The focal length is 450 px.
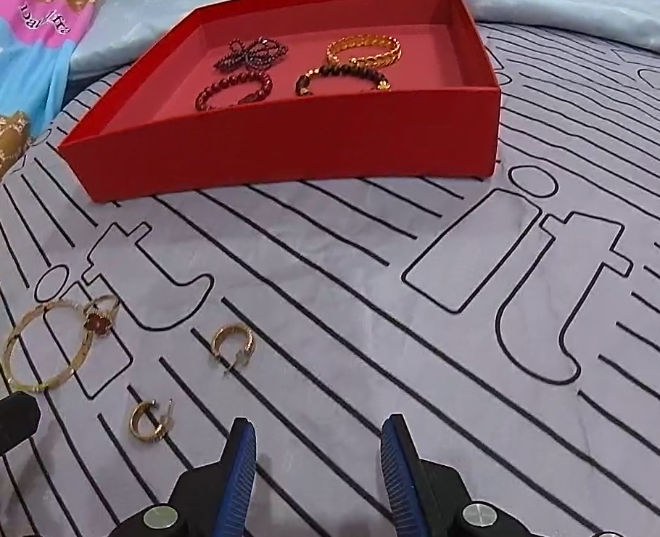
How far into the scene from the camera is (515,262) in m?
0.18

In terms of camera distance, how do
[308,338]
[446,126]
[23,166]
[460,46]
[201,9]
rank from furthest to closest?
[201,9] → [23,166] → [460,46] → [446,126] → [308,338]

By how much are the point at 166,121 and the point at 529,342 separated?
19.1cm

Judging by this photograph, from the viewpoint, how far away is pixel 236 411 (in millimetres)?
155

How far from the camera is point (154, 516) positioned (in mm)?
67

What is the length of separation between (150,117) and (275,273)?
20.4 centimetres

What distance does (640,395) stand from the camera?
12.9 cm

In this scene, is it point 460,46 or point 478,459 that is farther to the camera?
point 460,46

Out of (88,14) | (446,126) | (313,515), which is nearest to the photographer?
(313,515)

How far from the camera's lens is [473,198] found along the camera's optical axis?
0.20m

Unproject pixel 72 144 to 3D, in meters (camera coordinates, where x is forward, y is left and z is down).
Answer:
(0.219, 0.144, -0.075)

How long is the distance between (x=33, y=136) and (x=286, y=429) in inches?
17.42

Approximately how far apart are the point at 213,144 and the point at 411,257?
0.369 feet

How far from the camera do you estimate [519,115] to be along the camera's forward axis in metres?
0.24

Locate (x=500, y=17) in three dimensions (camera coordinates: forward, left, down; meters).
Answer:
(0.337, -0.152, -0.229)

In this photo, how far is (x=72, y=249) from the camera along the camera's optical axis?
234 mm

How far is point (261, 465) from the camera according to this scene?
140 mm

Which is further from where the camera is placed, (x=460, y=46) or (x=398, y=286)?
(x=460, y=46)

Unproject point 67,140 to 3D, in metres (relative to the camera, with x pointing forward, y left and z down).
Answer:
(0.228, 0.155, -0.081)

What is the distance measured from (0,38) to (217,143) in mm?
461

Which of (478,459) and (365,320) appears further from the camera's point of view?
(365,320)

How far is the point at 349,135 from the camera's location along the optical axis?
20.3 centimetres

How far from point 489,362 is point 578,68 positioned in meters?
0.27
